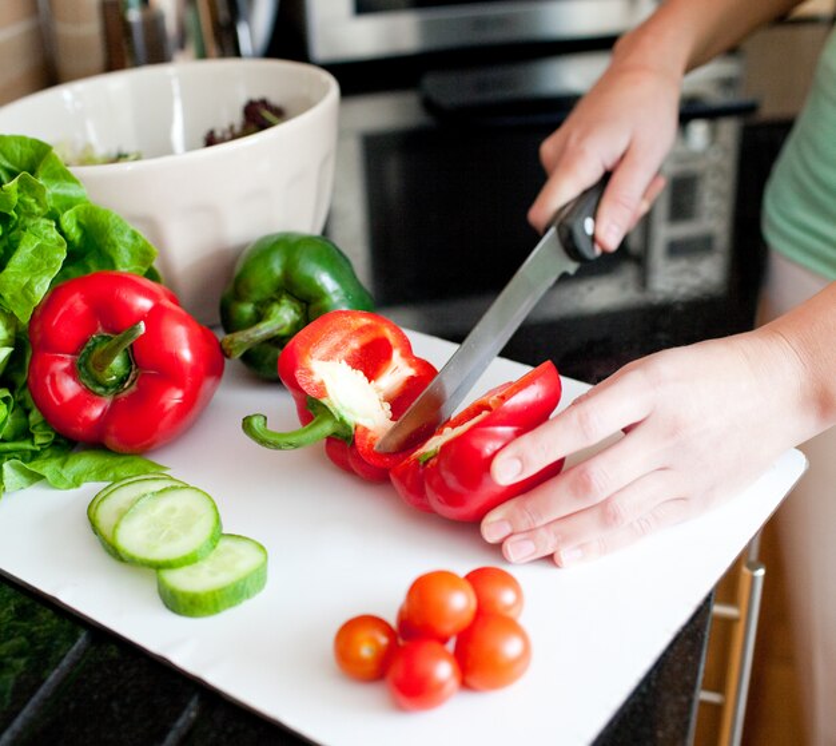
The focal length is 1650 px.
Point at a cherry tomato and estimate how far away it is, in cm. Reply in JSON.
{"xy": [493, 651], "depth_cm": 61.9}
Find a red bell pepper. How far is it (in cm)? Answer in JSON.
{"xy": [120, 361], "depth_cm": 75.7}
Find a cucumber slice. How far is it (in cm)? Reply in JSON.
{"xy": [215, 578], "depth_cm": 66.8}
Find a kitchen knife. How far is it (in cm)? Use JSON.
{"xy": [501, 318], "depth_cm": 74.6}
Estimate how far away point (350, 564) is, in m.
0.693
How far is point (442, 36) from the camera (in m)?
1.213
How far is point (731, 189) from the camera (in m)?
1.019
